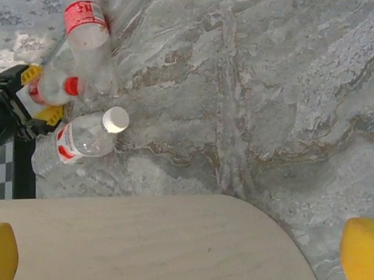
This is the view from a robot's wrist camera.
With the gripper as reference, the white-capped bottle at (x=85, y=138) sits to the left.
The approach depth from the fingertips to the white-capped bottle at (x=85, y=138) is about 14 inches.
